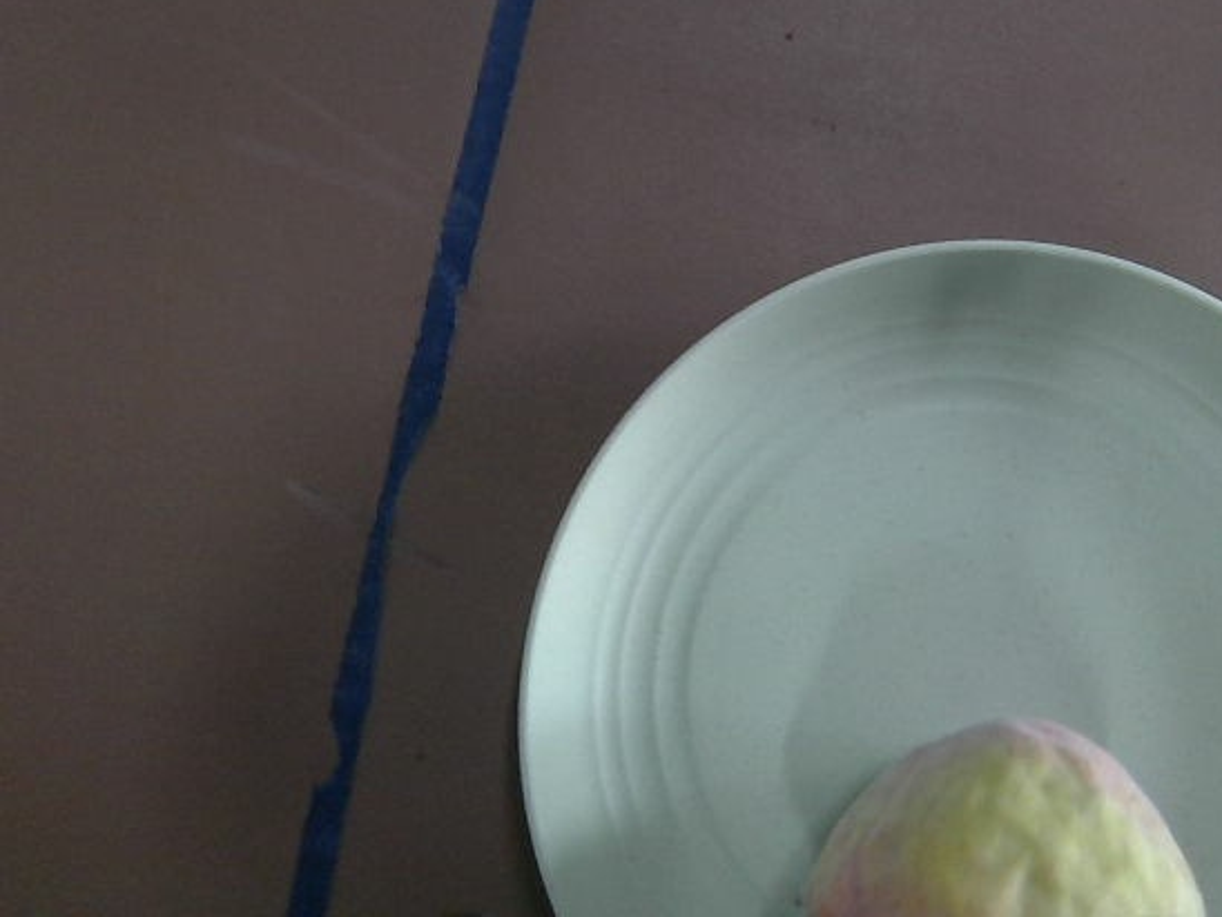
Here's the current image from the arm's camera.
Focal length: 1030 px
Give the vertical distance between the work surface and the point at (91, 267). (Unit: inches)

0.0

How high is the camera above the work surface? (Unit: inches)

10.9

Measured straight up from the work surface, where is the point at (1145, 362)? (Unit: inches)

0.6

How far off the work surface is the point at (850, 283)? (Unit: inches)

1.1

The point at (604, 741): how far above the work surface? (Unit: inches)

0.8

